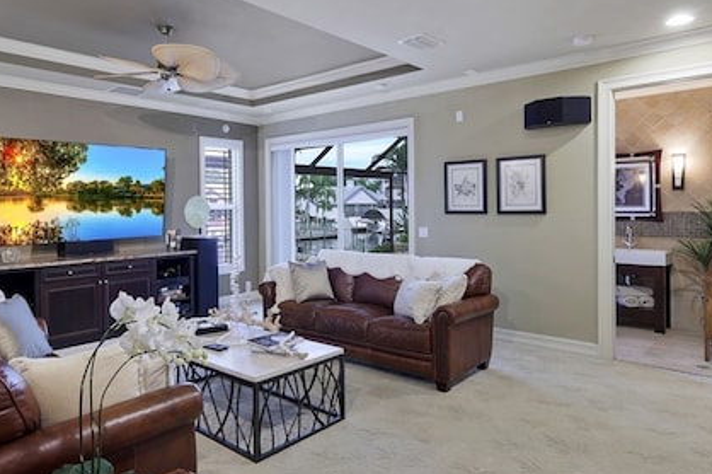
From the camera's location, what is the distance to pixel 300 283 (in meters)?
4.88

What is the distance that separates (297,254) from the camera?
24.1ft

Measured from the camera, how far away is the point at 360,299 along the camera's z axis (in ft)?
16.0

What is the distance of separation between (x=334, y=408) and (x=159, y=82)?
113 inches

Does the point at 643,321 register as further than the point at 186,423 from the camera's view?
Yes

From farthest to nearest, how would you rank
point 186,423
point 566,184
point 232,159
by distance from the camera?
point 232,159, point 566,184, point 186,423

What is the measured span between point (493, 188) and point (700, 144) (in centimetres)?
247

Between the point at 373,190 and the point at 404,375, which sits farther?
the point at 373,190

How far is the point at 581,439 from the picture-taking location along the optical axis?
318 centimetres

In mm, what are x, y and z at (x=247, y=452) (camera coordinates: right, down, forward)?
(-628, 1225, 2850)

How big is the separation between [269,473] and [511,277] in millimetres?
3478

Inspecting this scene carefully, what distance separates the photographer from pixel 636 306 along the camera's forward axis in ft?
19.8

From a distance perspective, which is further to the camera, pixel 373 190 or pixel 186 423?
pixel 373 190

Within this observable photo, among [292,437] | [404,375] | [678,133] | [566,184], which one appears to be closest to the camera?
[292,437]

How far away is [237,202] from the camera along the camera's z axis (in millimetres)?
7299

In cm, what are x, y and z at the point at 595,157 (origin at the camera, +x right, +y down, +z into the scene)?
(218, -74, 478)

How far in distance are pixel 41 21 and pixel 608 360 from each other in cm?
572

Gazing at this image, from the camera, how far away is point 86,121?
5.49 meters

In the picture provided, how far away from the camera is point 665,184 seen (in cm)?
611

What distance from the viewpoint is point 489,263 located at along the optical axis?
5.50 meters

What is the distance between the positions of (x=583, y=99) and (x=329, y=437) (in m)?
3.75

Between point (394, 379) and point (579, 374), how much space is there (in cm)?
156

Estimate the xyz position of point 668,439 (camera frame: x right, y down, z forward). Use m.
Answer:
(1.85, 1.20, 3.23)
